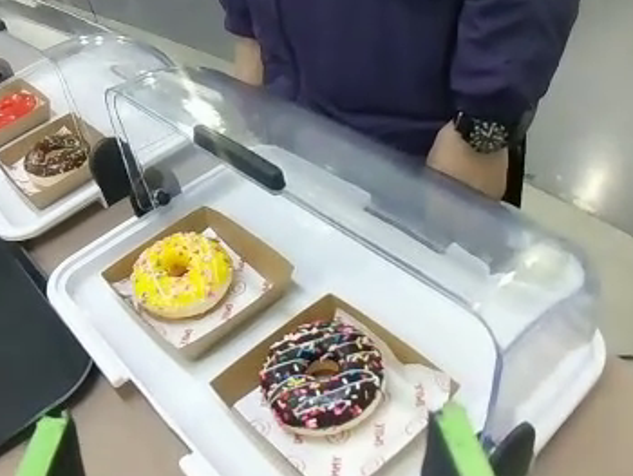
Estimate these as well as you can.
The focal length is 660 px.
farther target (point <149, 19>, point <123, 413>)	point <149, 19>
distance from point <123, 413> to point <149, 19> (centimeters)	302.7
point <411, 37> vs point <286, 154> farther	point <411, 37>
